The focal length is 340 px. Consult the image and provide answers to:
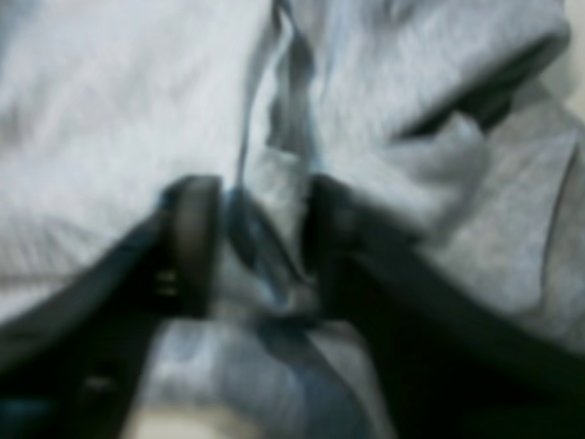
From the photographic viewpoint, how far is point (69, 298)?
0.06m

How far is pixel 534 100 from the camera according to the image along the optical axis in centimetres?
13.9

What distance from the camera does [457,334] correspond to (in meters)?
0.06

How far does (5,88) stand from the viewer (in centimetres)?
13.1

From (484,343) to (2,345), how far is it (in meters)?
0.07

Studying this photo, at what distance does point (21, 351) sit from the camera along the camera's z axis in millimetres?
48

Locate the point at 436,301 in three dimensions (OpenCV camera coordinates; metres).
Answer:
(0.026, 0.015, 0.064)

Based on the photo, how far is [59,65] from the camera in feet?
0.44

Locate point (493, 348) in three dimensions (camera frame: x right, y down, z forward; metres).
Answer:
(0.030, 0.019, 0.054)

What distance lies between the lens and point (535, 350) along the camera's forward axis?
54 millimetres

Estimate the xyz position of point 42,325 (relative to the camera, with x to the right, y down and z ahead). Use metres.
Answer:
(-0.043, 0.018, 0.055)

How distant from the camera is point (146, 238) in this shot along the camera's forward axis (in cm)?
7.9

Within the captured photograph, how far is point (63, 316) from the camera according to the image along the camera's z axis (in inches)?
2.25
